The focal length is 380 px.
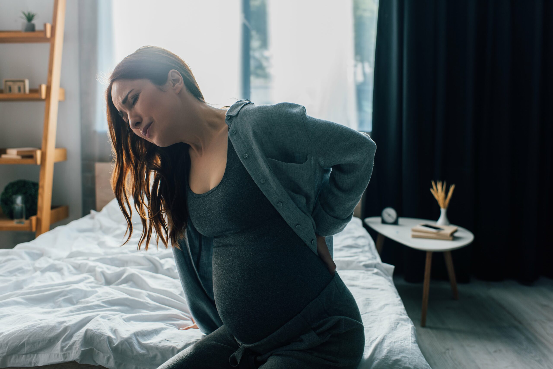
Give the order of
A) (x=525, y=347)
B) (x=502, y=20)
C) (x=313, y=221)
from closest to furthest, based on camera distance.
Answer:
(x=313, y=221) → (x=525, y=347) → (x=502, y=20)

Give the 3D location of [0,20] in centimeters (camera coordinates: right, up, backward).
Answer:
(-193, 115, -264)

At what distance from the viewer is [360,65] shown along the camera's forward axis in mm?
2561

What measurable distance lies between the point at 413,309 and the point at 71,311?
169 centimetres

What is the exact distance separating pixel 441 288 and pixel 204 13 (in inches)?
93.9

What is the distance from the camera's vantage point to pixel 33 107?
8.83 ft

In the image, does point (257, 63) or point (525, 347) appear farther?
point (257, 63)

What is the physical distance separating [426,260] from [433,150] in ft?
2.59

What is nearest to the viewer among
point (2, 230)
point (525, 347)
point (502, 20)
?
point (525, 347)

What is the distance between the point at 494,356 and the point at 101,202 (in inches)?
97.6

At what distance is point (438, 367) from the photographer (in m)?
1.55

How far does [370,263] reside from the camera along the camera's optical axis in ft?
5.11

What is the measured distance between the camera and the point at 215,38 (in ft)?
8.55

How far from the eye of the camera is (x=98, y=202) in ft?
8.74

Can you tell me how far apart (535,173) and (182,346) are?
2311 mm

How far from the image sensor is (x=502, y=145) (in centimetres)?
234

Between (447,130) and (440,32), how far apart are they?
0.60 metres

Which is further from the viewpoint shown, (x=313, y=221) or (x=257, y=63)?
(x=257, y=63)

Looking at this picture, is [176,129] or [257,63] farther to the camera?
[257,63]

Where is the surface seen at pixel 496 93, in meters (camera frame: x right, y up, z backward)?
(1.36, 0.56, -2.33)

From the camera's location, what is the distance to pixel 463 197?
242cm

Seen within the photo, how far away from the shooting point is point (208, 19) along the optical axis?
2.59m

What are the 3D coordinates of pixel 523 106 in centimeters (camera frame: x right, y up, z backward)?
(153, 49, -235)
